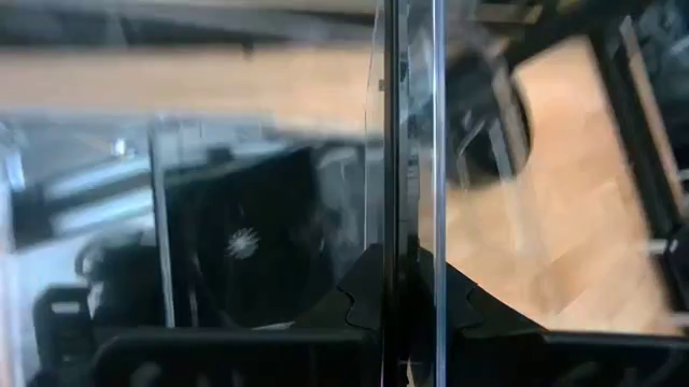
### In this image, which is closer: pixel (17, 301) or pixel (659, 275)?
pixel (17, 301)

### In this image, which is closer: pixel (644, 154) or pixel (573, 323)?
pixel (573, 323)

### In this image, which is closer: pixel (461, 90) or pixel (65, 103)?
pixel (65, 103)

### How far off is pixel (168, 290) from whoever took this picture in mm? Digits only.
177

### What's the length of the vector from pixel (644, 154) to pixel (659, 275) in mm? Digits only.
180

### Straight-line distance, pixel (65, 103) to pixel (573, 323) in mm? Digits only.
467

